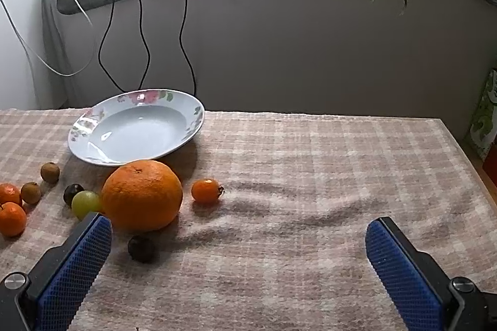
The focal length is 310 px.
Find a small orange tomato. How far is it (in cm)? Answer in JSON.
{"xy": [206, 190], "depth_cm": 28.5}
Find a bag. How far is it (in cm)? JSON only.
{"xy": [490, 106], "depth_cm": 60.3}
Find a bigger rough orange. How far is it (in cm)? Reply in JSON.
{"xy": [141, 195], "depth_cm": 24.4}
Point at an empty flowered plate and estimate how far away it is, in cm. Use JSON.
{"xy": [136, 133], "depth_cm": 38.7}
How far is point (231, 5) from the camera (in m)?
0.59
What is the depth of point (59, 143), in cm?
38.1
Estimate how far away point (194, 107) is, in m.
0.37
